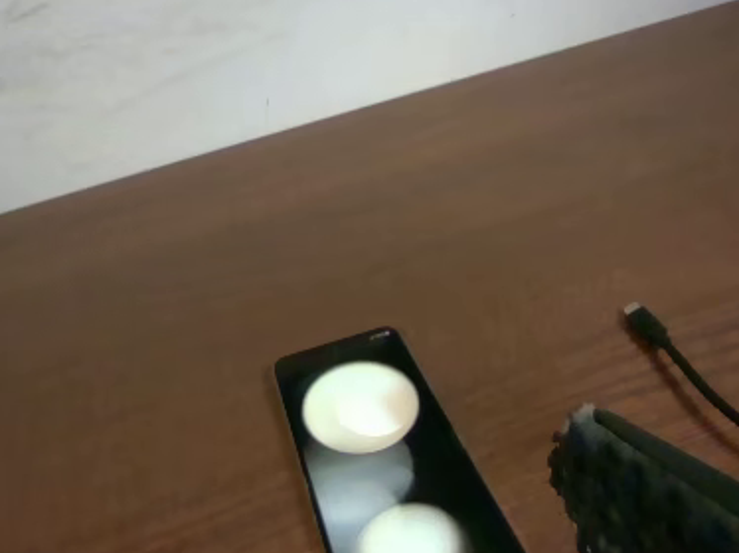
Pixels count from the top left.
<question>How far sideways must you move the gripper to be aligned with the phone at pixel (406, 508)? No need to be exact.</question>
<answer>right by 5 centimetres</answer>
<question>how far is the phone at pixel (406, 508) in front of gripper along the direction its pointing
No need to be exact.</question>
<answer>11 centimetres</answer>
